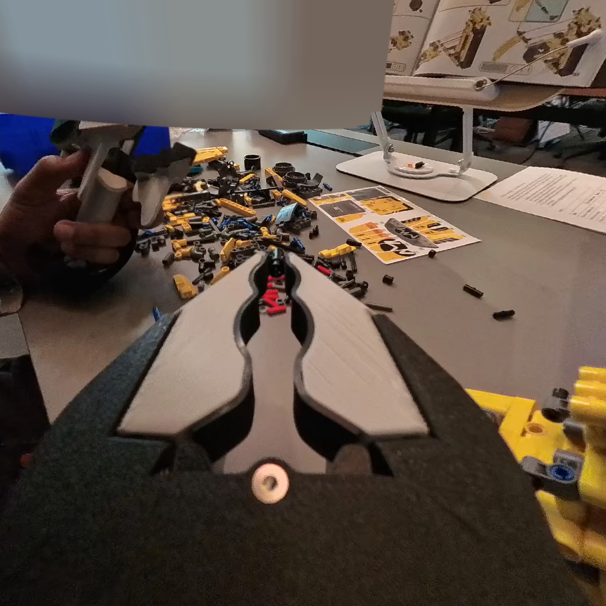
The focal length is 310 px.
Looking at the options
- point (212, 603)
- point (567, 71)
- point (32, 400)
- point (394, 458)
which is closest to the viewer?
point (212, 603)

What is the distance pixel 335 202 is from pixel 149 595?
0.45 metres

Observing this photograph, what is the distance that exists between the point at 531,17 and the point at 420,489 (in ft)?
1.52

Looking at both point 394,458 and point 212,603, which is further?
point 394,458

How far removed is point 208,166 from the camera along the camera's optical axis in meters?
0.56

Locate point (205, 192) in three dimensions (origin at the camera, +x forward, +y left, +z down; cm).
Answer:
(42.1, 13.8, -15.7)

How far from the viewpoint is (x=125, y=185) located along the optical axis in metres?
0.25

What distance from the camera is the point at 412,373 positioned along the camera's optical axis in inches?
3.18

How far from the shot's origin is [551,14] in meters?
0.31

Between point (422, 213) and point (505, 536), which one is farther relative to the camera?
point (422, 213)

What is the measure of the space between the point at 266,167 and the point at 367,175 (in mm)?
174

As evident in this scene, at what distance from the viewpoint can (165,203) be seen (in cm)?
41.1

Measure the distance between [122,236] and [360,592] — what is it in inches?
11.02

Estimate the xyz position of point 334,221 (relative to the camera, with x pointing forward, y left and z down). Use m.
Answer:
(0.398, -0.037, -0.106)

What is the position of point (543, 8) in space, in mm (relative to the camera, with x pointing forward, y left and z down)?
(313, -235, -293)

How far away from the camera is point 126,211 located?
0.845 ft

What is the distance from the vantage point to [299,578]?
0.147 ft

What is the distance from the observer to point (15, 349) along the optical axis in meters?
1.00

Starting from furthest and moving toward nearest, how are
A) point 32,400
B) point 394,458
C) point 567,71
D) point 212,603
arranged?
point 567,71
point 32,400
point 394,458
point 212,603

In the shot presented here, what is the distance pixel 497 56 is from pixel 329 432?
44.4 cm

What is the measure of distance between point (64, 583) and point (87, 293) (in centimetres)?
28.8

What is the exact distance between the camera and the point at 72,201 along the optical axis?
0.24 metres

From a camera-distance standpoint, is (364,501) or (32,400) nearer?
(364,501)
